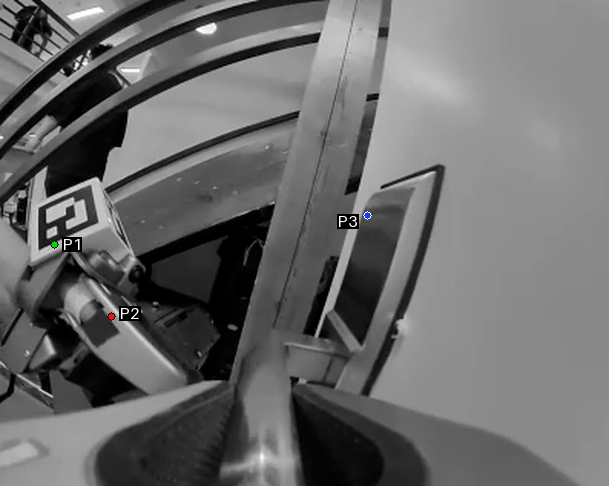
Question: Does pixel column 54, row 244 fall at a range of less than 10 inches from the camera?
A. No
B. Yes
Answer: B

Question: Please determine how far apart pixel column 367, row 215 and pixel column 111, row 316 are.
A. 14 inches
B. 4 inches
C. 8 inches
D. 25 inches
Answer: C

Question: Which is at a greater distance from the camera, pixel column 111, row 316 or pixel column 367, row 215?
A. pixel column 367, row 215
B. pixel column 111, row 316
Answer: A

